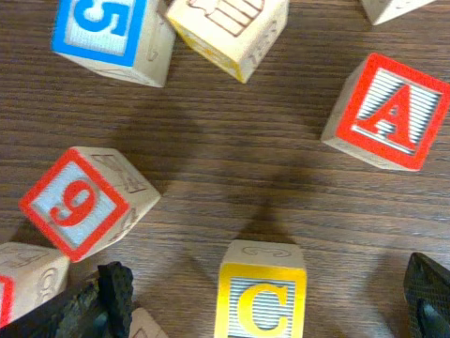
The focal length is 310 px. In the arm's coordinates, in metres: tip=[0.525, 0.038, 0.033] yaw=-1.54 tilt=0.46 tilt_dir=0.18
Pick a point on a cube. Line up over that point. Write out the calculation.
Cube: pixel (262, 277)
Spot straight below the gripper: (256, 270)
Error right in the picture: about 0.002 m
Error up in the picture: about -0.002 m
Picture right, in the arm's axes = (cos(yaw), sin(yaw)) = (cos(-1.54), sin(-1.54)) = (0.031, -1.000)
Picture up, in the arm's axes = (-sin(yaw), cos(yaw)) = (1.000, 0.031)
Move = error right * picture right + error up * picture up = 0.002 * (0.031, -1.000) + (-0.002) * (1.000, 0.031) = (-0.002, -0.002) m
New position = tip + move = (0.525, 0.038) + (-0.002, -0.002) = (0.523, 0.036) m
Distance to move = sqrt((-0.002)^2 + (-0.002)^2) = 0.003 m
Lined up before moving (within 0.02 m)? 0.003 < 0.02, so yes
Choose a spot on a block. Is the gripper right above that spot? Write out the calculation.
Block: pixel (92, 196)
Spot straight below the gripper: (256, 270)
Error right in the picture: about -0.057 m
Error up in the picture: about 0.024 m
Picture right, in the arm's axes = (cos(yaw), sin(yaw)) = (cos(-1.54), sin(-1.54)) = (0.031, -1.000)
Picture up, in the arm's axes = (-sin(yaw), cos(yaw)) = (1.000, 0.031)
Move = error right * picture right + error up * picture up = -0.057 * (0.031, -1.000) + 0.024 * (1.000, 0.031) = (0.022, 0.058) m
New position = tip + move = (0.525, 0.038) + (0.022, 0.058) = (0.547, 0.096) m
Distance to move = sqrt(0.022^2 + 0.058^2) = 0.062 m
Lined up (within 0.02 m)? 0.062 >= 0.02, so no
